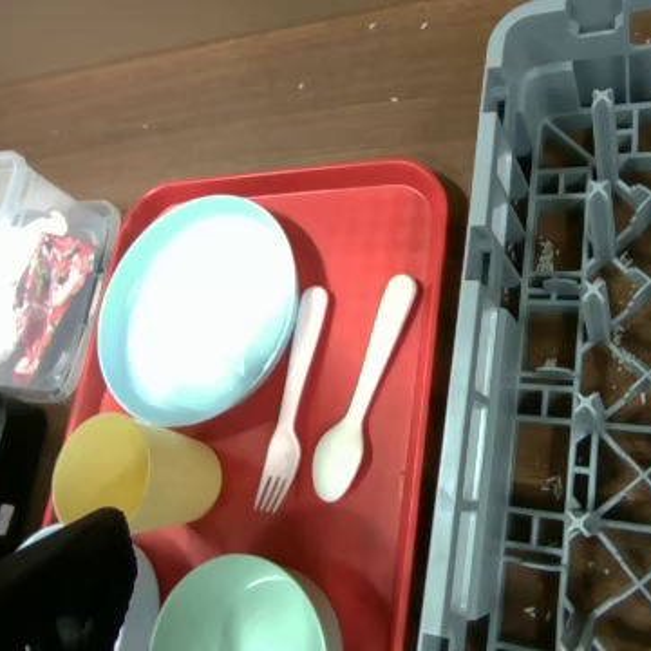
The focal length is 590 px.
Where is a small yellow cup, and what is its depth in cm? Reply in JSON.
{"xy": [134, 467], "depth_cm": 36.0}
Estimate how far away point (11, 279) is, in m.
0.51
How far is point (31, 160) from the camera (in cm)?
60.7
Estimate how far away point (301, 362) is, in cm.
40.8
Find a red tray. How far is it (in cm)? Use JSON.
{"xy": [358, 214], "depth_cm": 43.8}
